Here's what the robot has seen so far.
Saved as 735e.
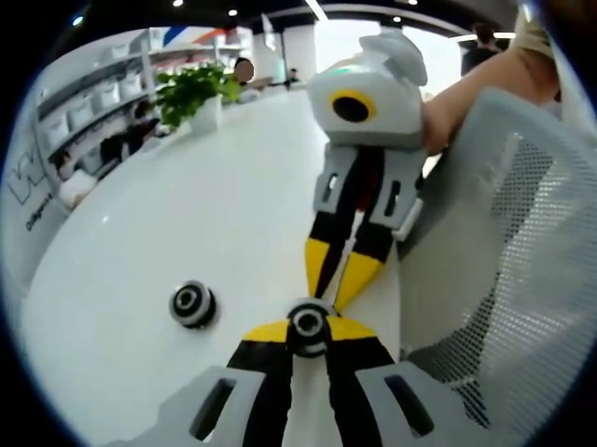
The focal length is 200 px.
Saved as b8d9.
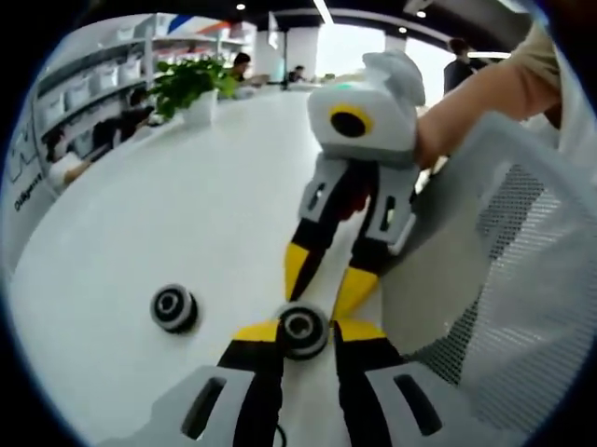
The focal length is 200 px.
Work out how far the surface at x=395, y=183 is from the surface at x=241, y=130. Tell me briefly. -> Around 0.523 metres, point to point.
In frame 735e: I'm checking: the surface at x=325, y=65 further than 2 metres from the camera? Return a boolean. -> True
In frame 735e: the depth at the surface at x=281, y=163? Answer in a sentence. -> It's roughly 0.331 metres from the lens.
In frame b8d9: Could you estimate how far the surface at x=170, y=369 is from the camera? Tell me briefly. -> 0.100 metres.
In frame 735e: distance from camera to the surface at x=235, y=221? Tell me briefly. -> Estimated at 0.231 metres.
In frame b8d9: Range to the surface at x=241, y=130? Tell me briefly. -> 0.509 metres.
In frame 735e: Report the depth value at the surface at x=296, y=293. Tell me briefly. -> 0.158 metres or so.
